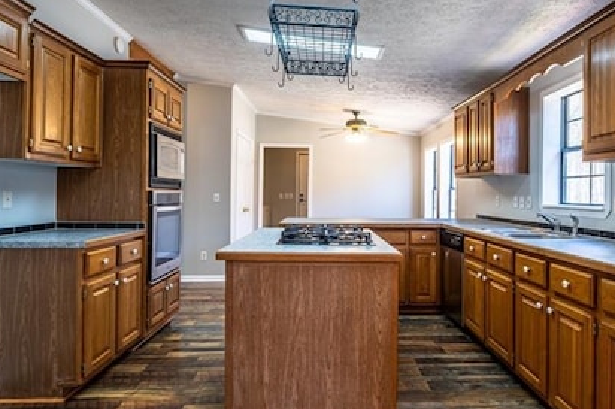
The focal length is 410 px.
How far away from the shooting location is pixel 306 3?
9.27ft

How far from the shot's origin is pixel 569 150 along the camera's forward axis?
3109 millimetres

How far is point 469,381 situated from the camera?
2.63m

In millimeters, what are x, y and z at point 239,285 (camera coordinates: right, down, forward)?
(-306, 377, 1976)

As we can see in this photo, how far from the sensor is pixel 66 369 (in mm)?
2547

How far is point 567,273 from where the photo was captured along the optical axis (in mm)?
1967

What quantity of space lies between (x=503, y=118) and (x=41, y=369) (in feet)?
12.4

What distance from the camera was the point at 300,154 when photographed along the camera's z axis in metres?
7.77

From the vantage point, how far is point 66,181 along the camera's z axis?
325cm

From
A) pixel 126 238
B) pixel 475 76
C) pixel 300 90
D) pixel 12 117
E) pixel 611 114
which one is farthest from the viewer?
pixel 300 90

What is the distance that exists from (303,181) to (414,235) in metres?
3.92

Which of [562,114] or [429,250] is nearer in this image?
[562,114]

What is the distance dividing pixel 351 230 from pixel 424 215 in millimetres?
5097

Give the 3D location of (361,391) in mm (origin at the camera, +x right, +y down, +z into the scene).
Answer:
(269, 892, 1985)

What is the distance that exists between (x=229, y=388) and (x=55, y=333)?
1.22 m

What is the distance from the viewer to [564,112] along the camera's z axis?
10.3 ft

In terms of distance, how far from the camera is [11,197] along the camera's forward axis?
2787 millimetres

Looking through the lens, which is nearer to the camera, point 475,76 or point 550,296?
point 550,296

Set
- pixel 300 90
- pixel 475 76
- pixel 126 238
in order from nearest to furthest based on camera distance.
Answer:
pixel 126 238 → pixel 475 76 → pixel 300 90

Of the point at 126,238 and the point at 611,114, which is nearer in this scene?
the point at 611,114

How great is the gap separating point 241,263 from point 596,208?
239 centimetres

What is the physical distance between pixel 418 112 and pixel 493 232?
10.5 feet

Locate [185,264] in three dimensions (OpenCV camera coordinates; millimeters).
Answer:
(-1577, 792, 5659)
